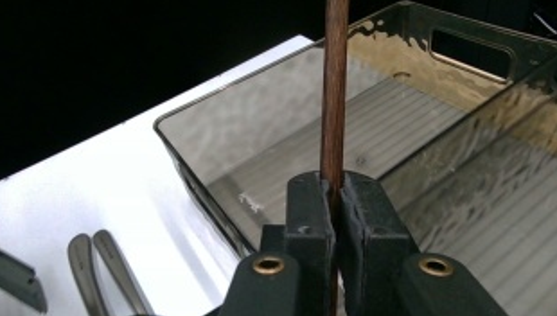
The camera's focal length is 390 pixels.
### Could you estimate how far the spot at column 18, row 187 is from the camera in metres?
0.388

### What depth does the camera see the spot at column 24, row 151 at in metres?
0.560

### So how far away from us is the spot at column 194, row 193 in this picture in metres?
0.288

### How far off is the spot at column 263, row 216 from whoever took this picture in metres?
0.301

